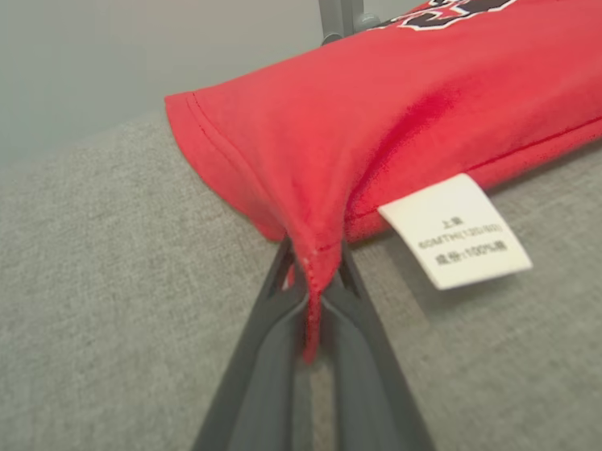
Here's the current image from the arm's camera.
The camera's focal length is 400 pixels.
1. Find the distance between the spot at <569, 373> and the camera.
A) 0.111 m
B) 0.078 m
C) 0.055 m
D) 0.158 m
B
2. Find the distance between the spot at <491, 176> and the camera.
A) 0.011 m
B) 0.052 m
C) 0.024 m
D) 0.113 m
D
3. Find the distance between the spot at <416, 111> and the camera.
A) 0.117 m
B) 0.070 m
A
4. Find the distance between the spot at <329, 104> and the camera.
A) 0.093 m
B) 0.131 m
B
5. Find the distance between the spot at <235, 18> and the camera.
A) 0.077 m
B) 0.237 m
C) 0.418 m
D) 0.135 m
C
